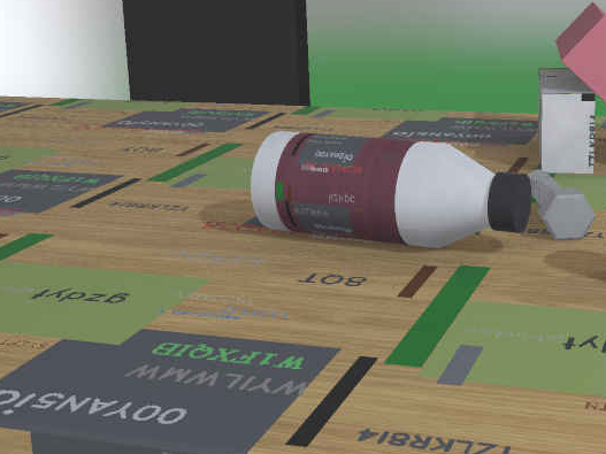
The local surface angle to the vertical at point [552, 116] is 0°.
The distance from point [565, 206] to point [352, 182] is 11.2 centimeters.
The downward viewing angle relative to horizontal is 16°.
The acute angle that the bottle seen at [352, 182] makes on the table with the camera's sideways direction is 30°.
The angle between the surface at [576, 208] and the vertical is 0°.
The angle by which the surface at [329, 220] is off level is 64°.
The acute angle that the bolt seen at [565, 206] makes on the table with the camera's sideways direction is 90°.
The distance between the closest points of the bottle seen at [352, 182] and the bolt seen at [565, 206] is 1.5 centimeters.
